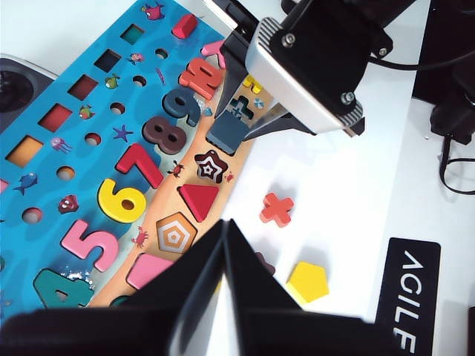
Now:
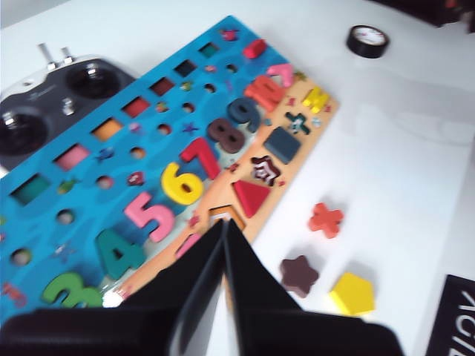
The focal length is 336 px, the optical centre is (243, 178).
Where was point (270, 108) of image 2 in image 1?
[209, 96]
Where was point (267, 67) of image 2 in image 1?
[201, 46]
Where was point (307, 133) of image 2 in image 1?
[251, 116]
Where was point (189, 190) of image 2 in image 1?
[131, 205]
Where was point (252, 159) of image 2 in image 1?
[196, 157]
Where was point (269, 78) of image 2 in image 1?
[204, 60]
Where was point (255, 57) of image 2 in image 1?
[187, 36]
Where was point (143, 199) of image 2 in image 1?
[81, 226]
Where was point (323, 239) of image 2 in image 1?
[275, 230]
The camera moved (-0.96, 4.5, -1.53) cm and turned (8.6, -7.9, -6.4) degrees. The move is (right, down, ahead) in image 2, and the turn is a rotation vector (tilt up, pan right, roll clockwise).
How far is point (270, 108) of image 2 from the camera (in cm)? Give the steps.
In image 1: (209, 96)
Lens distortion: small
Corrected for the turn = (209, 96) rotated by (-8.6, 7.9, 6.4) degrees = (262, 147)
Disparity in y = 147 - 108 = 39 px
Pixels from centre = 147 - 178 = -31 px
Depth = (focal length · move down - pixels from centre · move ahead) / disparity = (336 · 4.5 - (-31) · (-1.53)) / 39 = (1512 - 47.43) / 39 = 1464.57 / 39 = 37.6 cm
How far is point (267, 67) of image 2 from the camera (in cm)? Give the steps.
In image 1: (201, 46)
Lens distortion: small
Corrected for the turn = (201, 46) rotated by (-8.6, 7.9, 6.4) degrees = (260, 101)
Disparity in y = 101 - 67 = 34 px
Pixels from centre = 101 - 178 = -77 px
Depth = (focal length · move down - pixels from centre · move ahead) / disparity = (336 · 4.5 - (-77) · (-1.53)) / 34 = (1512 - 117.81) / 34 = 1394.19 / 34 = 41.0 cm
